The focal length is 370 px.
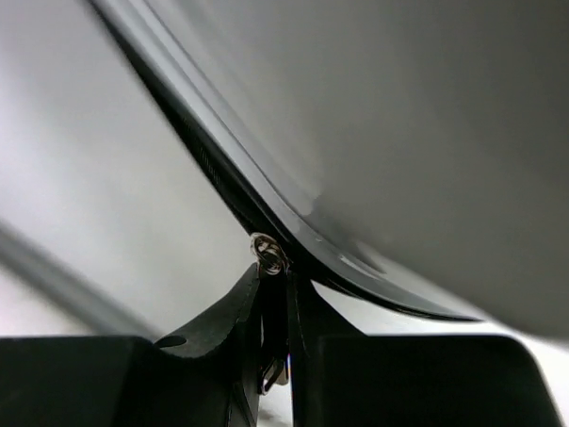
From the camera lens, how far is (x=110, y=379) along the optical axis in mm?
31

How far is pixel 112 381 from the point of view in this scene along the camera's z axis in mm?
31

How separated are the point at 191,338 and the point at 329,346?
0.049 m

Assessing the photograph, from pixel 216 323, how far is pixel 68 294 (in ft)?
0.675

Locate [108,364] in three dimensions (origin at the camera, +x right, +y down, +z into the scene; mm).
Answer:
(-15, 13, 32)

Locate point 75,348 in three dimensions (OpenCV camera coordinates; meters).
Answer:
(-0.019, 0.012, 0.034)

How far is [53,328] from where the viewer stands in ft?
0.786

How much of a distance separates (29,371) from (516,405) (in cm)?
4.1

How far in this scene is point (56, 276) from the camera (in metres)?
0.244

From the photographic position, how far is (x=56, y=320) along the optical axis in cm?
24.1

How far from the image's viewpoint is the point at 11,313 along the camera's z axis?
240 mm

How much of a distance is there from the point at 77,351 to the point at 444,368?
33 mm

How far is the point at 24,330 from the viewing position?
0.239 m

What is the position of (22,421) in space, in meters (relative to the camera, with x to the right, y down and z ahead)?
(-0.021, 0.017, 0.029)

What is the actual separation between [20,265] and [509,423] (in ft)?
0.940

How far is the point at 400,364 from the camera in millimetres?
32

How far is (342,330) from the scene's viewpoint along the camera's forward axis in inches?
3.10
